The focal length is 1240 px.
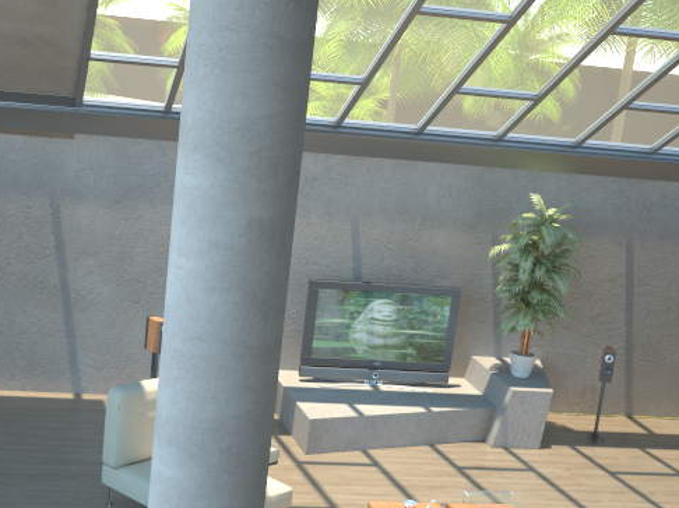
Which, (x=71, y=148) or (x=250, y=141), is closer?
(x=250, y=141)

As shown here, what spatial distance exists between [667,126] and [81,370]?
6.04 m

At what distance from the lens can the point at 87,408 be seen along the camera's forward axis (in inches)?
470

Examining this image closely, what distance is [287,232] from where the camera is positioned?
3769mm

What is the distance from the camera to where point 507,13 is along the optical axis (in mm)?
9288

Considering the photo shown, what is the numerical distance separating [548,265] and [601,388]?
4.77 ft

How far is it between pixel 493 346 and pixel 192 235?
9.90 meters

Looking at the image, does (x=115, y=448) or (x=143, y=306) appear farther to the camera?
(x=143, y=306)

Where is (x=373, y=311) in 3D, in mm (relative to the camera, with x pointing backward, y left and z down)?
(-12490, -340, 585)

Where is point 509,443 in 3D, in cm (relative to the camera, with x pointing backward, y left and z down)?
(-1227, -167, 187)

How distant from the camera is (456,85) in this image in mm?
10389

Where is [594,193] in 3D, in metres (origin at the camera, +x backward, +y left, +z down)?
(-13.23, -2.65, -0.63)

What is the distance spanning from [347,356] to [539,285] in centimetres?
203

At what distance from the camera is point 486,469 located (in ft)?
38.0

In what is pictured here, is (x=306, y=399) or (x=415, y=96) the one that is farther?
(x=306, y=399)

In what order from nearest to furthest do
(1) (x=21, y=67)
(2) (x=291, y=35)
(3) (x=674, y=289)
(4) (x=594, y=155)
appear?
(2) (x=291, y=35)
(1) (x=21, y=67)
(4) (x=594, y=155)
(3) (x=674, y=289)

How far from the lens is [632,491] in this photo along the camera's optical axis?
11.5 m

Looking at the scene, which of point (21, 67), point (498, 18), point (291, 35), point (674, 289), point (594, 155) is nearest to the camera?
point (291, 35)

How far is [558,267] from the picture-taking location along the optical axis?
12.4 meters

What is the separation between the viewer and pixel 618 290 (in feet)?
44.4

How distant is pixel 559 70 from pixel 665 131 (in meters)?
1.77

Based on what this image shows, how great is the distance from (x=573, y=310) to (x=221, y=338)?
10149 millimetres

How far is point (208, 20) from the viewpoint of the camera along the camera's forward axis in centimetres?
359
